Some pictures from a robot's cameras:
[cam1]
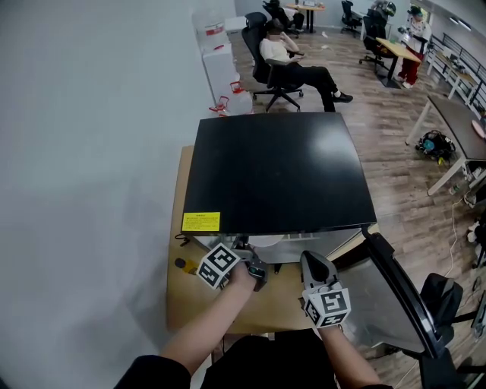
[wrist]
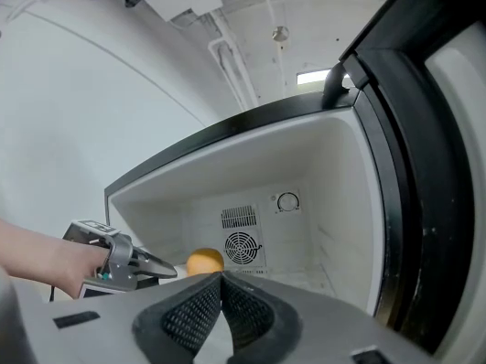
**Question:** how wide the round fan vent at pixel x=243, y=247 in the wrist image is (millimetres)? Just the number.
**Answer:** 80

